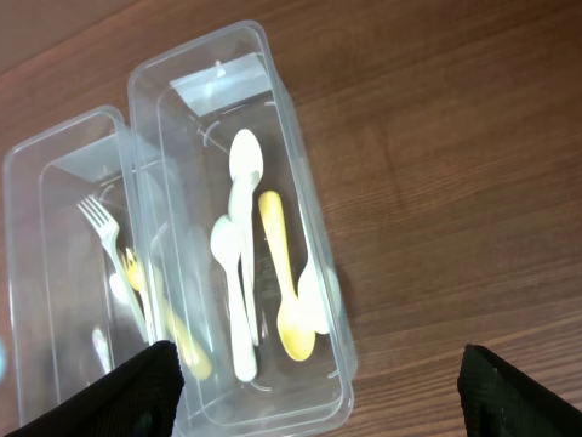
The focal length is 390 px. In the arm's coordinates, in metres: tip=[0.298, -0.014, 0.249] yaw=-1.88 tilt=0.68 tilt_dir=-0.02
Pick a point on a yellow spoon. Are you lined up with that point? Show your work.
Yellow spoon: pixel (296, 335)
Going straight down, the gripper lands at: (387, 322)
Offset right in the picture ≈ -0.079 m
Offset up in the picture ≈ -0.013 m
Picture right, in the arm's axes = (cos(yaw), sin(yaw)) = (cos(-1.88), sin(-1.88)) = (-0.304, -0.953)
Picture up, in the arm's axes = (-sin(yaw), cos(yaw)) = (0.953, -0.304)
Move = offset right · picture right + offset up · picture up = -0.079 · (-0.304, -0.953) + (-0.013) · (0.953, -0.304) = (0.012, 0.079) m
New position = tip + move = (0.298, -0.014) + (0.012, 0.079) = (0.310, 0.065) m
Distance to move = √(0.012² + 0.079²) = 0.080 m
Lined up (within 0.02 m)? 0.080 ≥ 0.02, so no
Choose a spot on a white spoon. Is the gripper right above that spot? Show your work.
White spoon: pixel (223, 242)
Going straight down, the gripper lands at: (387, 322)
Offset right in the picture ≈ -0.157 m
Offset up in the picture ≈ 0.075 m
Picture right, in the arm's axes = (cos(yaw), sin(yaw)) = (cos(-1.88), sin(-1.88)) = (-0.304, -0.953)
Picture up, in the arm's axes = (-sin(yaw), cos(yaw)) = (0.953, -0.304)
Move = offset right · picture right + offset up · picture up = -0.157 · (-0.304, -0.953) + 0.075 · (0.953, -0.304) = (0.119, 0.127) m
New position = tip + move = (0.298, -0.014) + (0.119, 0.127) = (0.417, 0.113) m
Distance to move = √(0.119² + 0.127²) = 0.174 m
Lined up (within 0.02 m)? 0.174 ≥ 0.02, so no
